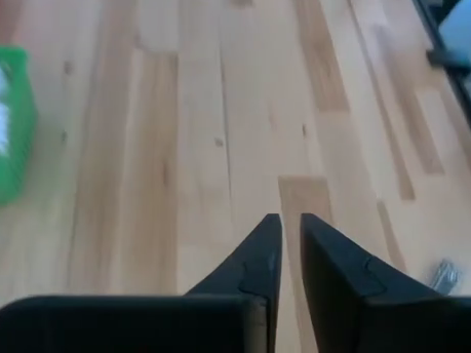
Q: What distance along the pointing axis separates the jaws from the sachet, in cm?
A: I'd say 13.6 cm.
Q: Which side of the fingers is the sachet on, and how far over, in cm?
A: It comes to 14.1 cm right.
